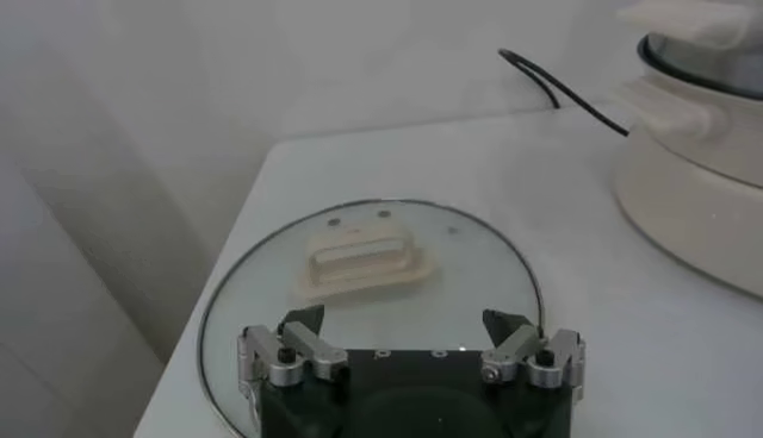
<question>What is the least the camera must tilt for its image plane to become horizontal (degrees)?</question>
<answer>About 54°.</answer>
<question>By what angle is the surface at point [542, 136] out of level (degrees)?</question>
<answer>About 0°.</answer>
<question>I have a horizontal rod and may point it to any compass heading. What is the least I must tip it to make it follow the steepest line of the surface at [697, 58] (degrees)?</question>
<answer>About 81°.</answer>
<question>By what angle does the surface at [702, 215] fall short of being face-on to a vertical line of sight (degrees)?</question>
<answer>About 90°.</answer>
